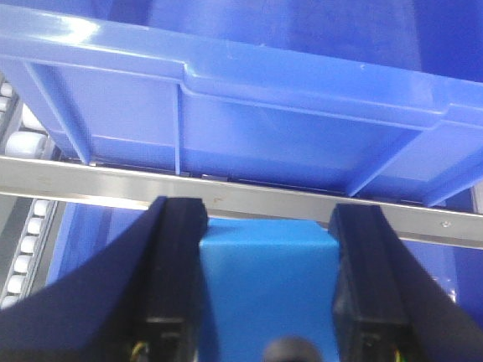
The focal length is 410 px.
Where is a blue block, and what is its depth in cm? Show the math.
Location: (271, 270)
Opposite edges: (269, 220), (269, 343)
Apparent span = 343 - 220 = 123 px
Real span ≈ 3.0 cm
Distance from the camera = focal length * real span / apparent span = 410 * 3.0 / 123 = 10.0 cm
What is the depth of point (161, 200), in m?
0.11
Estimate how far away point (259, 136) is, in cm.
25.6
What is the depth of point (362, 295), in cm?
7.9
